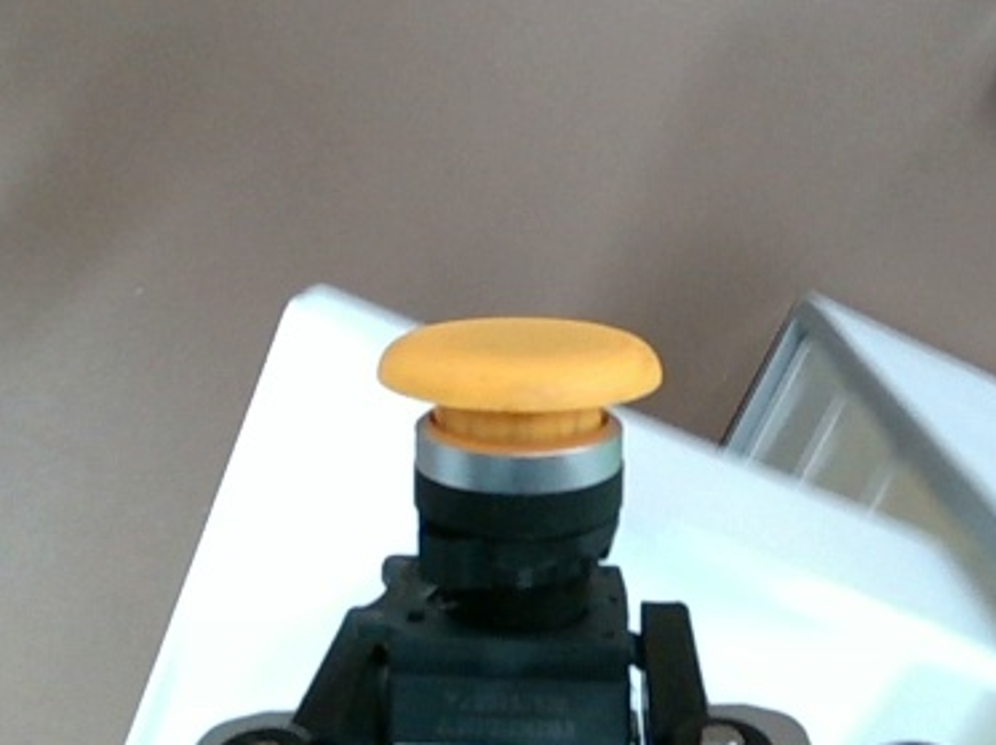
Could you tell me how long the yellow button is in the real world?

Physically, the yellow button is about 37 millimetres in length.

Looking at this photo, what's the depth of the yellow button?

Measured from the camera, the yellow button is 139 millimetres away.

